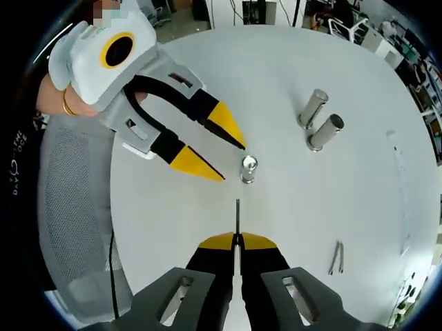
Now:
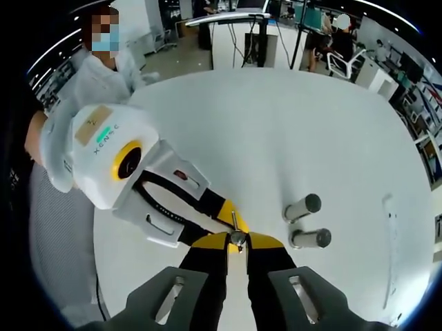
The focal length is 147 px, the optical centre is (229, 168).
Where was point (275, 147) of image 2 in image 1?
[283, 75]
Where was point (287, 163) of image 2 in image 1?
[295, 86]
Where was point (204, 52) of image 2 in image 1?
[201, 22]
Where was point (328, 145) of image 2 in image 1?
[329, 79]
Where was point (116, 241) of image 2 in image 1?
[135, 170]
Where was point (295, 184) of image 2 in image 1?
[304, 100]
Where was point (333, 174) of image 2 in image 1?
[337, 99]
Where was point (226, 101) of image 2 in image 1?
[235, 46]
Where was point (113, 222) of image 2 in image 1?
[133, 153]
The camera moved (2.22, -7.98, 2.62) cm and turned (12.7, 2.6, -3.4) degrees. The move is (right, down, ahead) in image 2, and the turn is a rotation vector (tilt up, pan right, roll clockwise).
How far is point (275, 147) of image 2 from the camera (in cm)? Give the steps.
Match in image 1: (283, 75)
Lens distortion: too large to triangulate
Estimated depth ≈ 22.3 cm
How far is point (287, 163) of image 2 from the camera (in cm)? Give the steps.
Match in image 1: (295, 86)
Lens distortion: too large to triangulate
Estimated depth ≈ 21.0 cm
